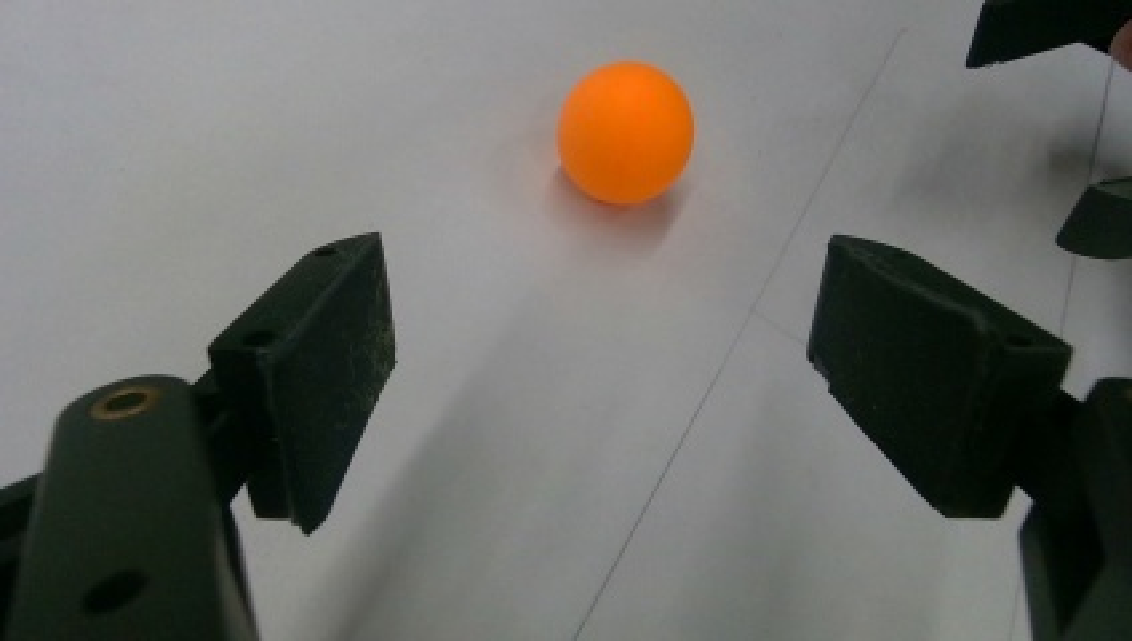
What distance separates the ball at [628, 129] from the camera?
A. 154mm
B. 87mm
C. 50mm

A

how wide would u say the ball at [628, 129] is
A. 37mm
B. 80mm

A

